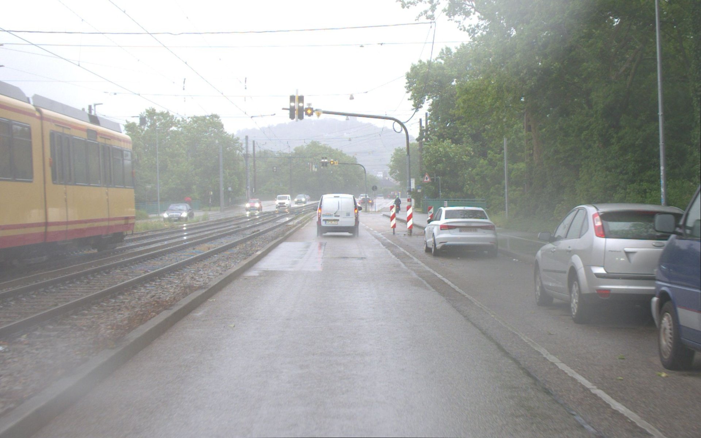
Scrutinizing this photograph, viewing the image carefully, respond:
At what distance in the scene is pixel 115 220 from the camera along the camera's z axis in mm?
32815

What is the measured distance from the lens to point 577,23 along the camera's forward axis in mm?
40814

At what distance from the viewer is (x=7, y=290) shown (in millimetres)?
20554

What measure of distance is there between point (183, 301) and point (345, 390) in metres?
7.38

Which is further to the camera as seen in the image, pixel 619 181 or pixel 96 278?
pixel 619 181

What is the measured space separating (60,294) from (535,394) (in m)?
12.1

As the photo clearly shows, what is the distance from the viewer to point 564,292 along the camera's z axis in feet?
56.0

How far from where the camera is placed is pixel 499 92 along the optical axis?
58428 millimetres

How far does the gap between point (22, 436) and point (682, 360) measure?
6.11 meters

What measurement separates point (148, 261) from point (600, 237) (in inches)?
689

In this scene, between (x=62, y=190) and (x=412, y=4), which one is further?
(x=412, y=4)

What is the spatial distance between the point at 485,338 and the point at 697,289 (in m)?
3.50

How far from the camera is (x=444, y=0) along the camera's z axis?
58308mm

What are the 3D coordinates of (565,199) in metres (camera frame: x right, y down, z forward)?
(8.30, -0.59, 47.73)

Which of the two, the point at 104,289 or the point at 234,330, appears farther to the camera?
the point at 104,289

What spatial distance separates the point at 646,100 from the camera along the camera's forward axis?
139 feet

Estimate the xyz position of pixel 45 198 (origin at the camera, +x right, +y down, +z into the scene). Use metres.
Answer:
(-6.14, -0.32, 25.33)

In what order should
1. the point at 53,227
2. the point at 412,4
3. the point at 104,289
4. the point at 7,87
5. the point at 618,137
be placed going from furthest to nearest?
the point at 412,4 → the point at 618,137 → the point at 53,227 → the point at 7,87 → the point at 104,289

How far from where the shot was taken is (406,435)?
26.8 feet

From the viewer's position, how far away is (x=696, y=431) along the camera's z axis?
27.4 ft

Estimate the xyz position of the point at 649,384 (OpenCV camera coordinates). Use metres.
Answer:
(2.55, 1.43, 10.57)

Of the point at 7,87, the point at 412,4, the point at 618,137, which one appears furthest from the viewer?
the point at 412,4

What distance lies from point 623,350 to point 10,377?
613 centimetres
